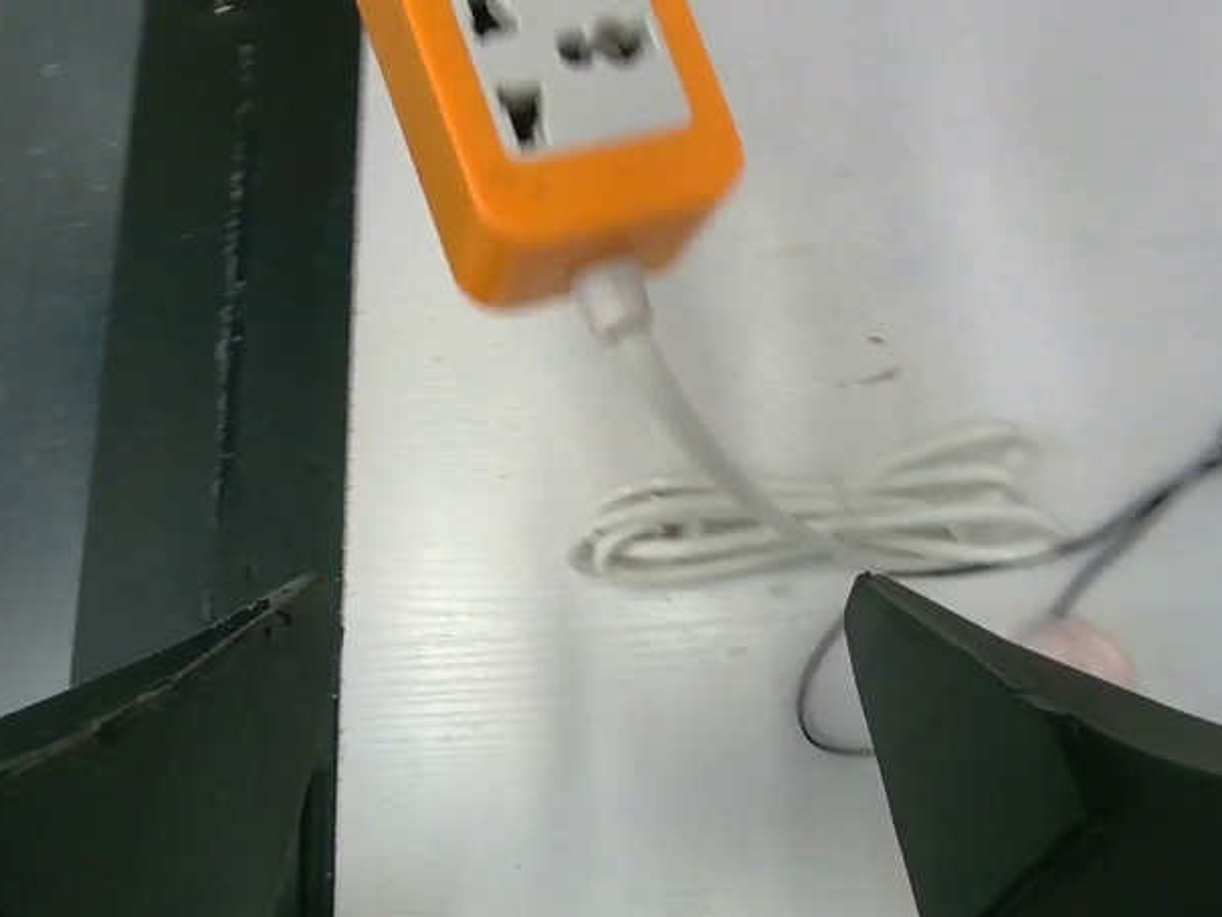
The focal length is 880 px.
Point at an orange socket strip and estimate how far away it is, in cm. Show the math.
Pixel: (562, 207)
Edge pixels: (417, 167), (710, 64)
Span in pixels = √((710 − 417)² + (167 − 64)²) = 311 px
Physical span ≈ 5.1 cm
Distance from the camera = focal length × physical span / span in pixels = 880 × 5.1 / 311 = 14.4 cm
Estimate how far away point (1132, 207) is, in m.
0.359
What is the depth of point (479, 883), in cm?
34.7
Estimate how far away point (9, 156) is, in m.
0.456
